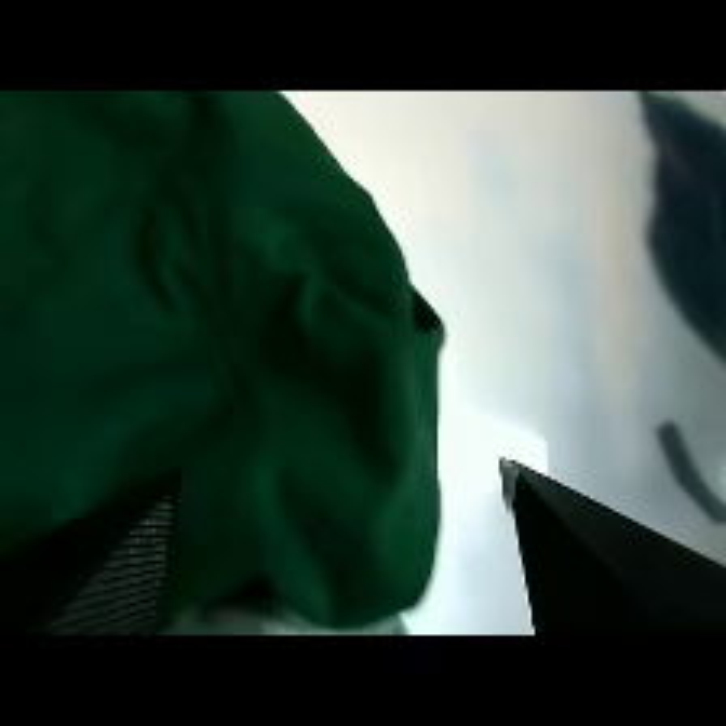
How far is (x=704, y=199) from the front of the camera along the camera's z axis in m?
0.416

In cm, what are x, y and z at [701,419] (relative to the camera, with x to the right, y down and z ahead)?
(17.9, 2.2, 38.4)

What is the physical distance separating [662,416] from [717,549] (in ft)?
0.224

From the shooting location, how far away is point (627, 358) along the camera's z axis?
1.232ft

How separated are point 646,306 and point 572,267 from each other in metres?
0.046

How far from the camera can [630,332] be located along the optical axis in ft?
1.245

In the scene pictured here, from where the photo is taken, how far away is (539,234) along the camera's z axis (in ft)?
1.220

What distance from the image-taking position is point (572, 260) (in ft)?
1.232

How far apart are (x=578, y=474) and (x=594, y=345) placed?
0.063m

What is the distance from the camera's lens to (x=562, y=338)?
0.364 m

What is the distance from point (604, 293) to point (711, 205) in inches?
3.75

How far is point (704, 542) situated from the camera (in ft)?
1.214

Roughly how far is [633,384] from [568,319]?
0.045m

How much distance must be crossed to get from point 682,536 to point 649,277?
0.420ft

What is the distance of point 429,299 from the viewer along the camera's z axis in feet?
1.121

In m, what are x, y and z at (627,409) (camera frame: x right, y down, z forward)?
(0.137, 0.016, 0.369)

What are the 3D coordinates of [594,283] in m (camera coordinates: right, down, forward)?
(0.124, -0.045, 0.378)

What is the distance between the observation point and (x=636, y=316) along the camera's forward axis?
383mm
